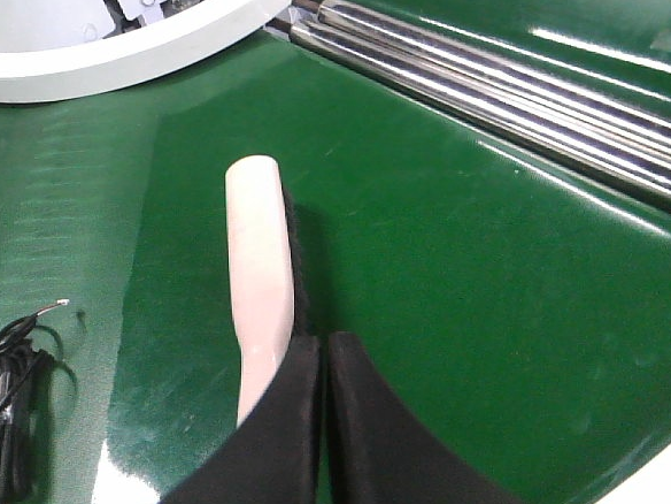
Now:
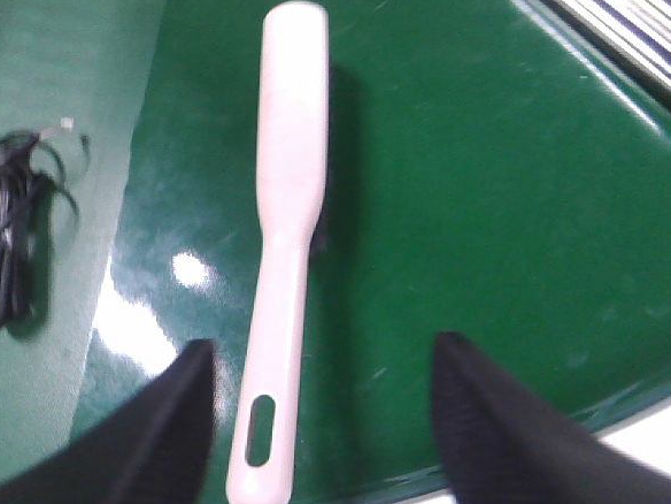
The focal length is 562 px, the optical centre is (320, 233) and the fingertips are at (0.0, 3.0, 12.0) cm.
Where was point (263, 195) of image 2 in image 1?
[238, 317]
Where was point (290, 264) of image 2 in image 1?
[268, 370]
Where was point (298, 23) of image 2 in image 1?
[252, 170]
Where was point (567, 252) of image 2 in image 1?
[541, 322]
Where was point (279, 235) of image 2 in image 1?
[256, 348]
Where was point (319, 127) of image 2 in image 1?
[283, 248]
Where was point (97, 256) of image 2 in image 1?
[95, 422]
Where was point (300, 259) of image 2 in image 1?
[277, 366]
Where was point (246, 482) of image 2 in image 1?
out of view
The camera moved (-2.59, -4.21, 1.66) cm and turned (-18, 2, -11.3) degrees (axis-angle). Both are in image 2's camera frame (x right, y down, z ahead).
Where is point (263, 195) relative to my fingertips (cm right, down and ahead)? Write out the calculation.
Match in image 1: (238, 317)
Lens distortion: small
Without the rotation = (238, 317) rotated by (18, -2, 11.3) degrees = (220, 120)
Parallax in y = 120 - 195 = -75 px
Pixels from centre = 120 - 233 = -113 px
Depth = (focal length · move down - pixels from centre · move ahead) / parallax = (562 · (-4.21) - (-113) · 1.66) / (-75) = (-2366.02 - (-187.58)) / (-75) = -2178.44 / (-75) = 29.0 cm
Right of the camera = (x - centre x) · depth / focal length = (263 - 320) · 29.0 / 562 = -2.9 cm
Down from the camera = (y - centre y) · depth / focal length = (195 - 233) · 29.0 / 562 = -2.0 cm
Offset = (right, down, depth) - fingertips = (-2.9, -2.0, 29.0) - (0.0, 3.0, 12.0) = (-2.9, -5.0, 17.0) cm
If I closed now, would that point be between the fingertips? no
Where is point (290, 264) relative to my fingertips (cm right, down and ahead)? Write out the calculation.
Match in image 1: (268, 370)
Lens distortion: small
Without the rotation = (268, 370) rotated by (18, -2, 11.3) degrees = (241, 178)
Parallax in y = 178 - 264 = -86 px
Pixels from centre = 178 - 233 = -55 px
Depth = (focal length · move down - pixels from centre · move ahead) / parallax = (562 · (-4.21) - (-55) · 1.66) / (-86) = (-2366.02 - (-91.3)) / (-86) = -2274.72 / (-86) = 26.5 cm
Right of the camera = (x - centre x) · depth / focal length = (290 - 320) · 26.5 / 562 = -1.4 cm
Down from the camera = (y - centre y) · depth / focal length = (264 - 233) · 26.5 / 562 = 1.5 cm
Offset = (right, down, depth) - fingertips = (-1.4, 1.5, 26.5) - (0.0, 3.0, 12.0) = (-1.4, -1.5, 14.5) cm
If I closed now, would that point be between the fingertips? no
